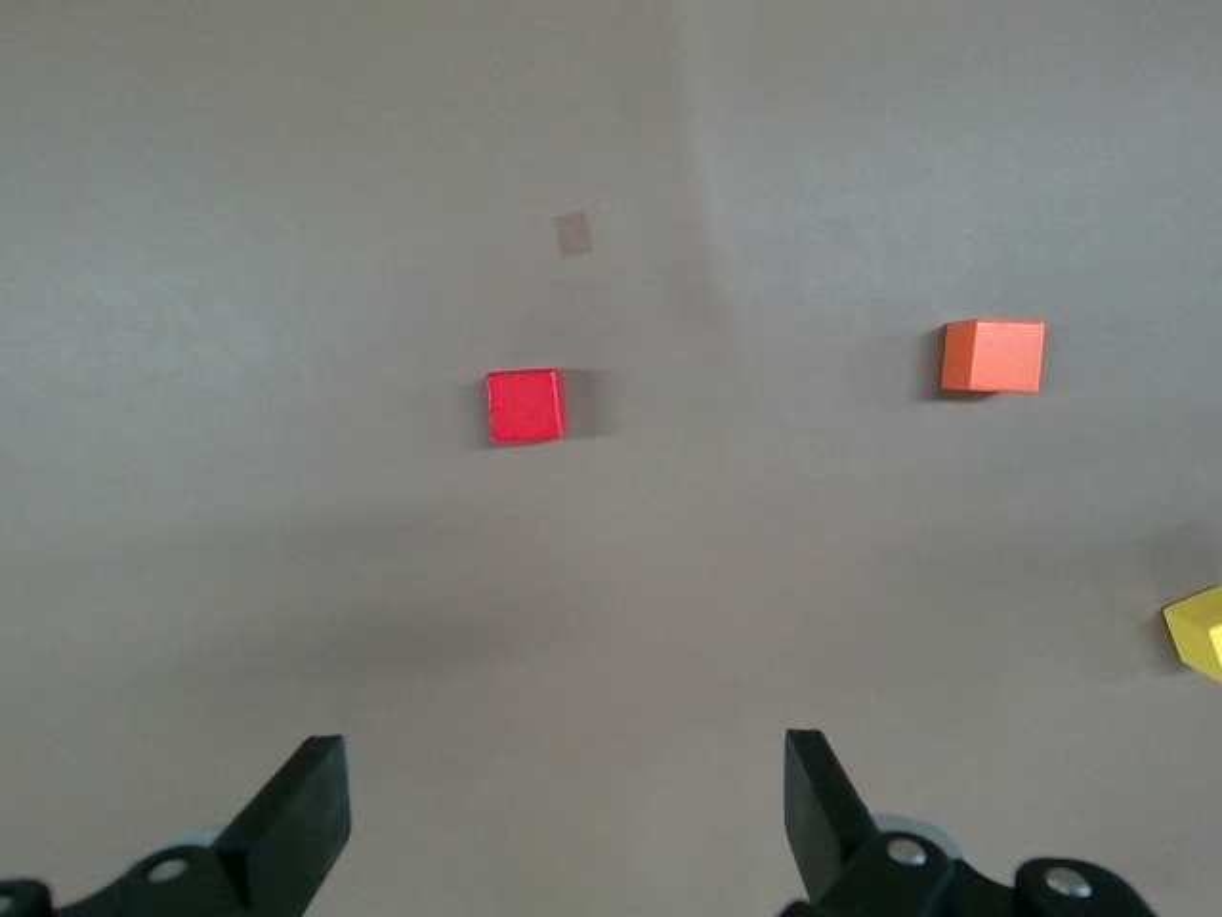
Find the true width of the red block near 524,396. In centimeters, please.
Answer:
Somewhere near 5.2cm.
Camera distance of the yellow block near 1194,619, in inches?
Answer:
I'd say 21.8in.
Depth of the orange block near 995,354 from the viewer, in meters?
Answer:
The orange block near 995,354 sits about 0.506m away.
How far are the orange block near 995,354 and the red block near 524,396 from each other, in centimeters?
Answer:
That's roughly 32.6cm.
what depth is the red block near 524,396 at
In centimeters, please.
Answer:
51.5cm or so.
